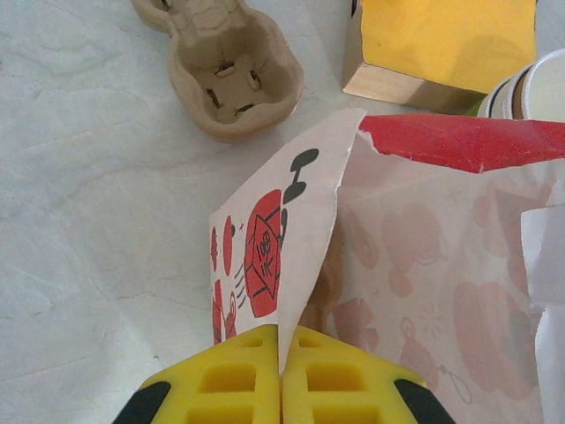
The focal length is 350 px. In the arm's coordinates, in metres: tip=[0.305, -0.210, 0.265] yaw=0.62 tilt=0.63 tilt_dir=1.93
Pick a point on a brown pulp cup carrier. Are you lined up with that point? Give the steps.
Brown pulp cup carrier: pixel (225, 66)
Going straight down, the gripper lands at: (231, 289)
Gap right in the picture ≈ -0.010 m
Gap up in the picture ≈ 0.211 m
Picture right, in the arm's axes = (cos(yaw), sin(yaw)) = (cos(0.62), sin(0.62)) = (0.814, 0.581)
Picture up, in the arm's axes = (-sin(yaw), cos(yaw)) = (-0.581, 0.814)
Move = gap right × picture right + gap up × picture up = -0.010 × (0.814, 0.581) + 0.211 × (-0.581, 0.814) = (-0.131, 0.166) m
New position = tip + move = (0.305, -0.210) + (-0.131, 0.166) = (0.174, -0.044) m
Distance to move = √((-0.131)² + 0.166²) = 0.211 m
Lined up (within 0.02 m)? 0.211 ≥ 0.02, so no
